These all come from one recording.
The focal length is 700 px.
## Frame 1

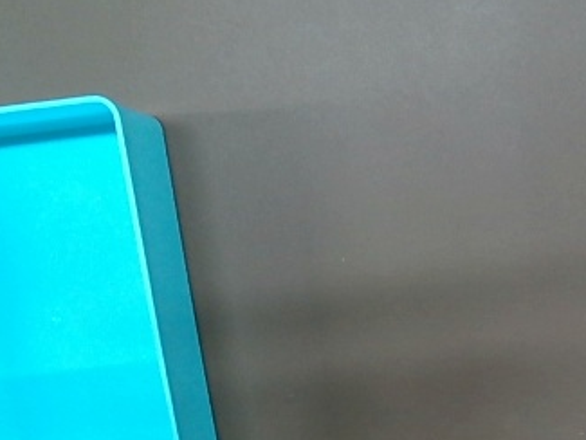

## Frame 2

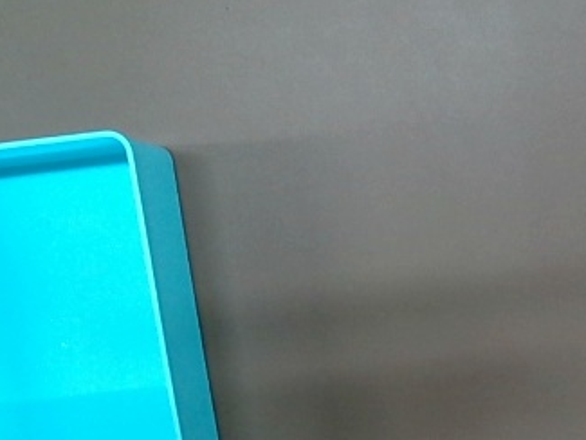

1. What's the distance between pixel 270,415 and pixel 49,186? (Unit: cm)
24.5 centimetres
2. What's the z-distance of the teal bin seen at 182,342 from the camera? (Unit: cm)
51.3 centimetres
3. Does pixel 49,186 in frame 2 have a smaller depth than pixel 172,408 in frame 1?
nope
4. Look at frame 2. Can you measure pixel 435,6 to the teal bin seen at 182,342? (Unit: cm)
30.2 centimetres
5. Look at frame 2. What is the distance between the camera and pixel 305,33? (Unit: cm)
52.2 centimetres
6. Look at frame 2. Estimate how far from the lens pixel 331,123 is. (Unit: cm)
52.8 centimetres
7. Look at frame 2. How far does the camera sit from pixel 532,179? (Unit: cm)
50.9 centimetres
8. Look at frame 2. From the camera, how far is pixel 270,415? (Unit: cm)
56.7 centimetres
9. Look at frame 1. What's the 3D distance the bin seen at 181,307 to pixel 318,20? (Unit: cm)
22.9 centimetres
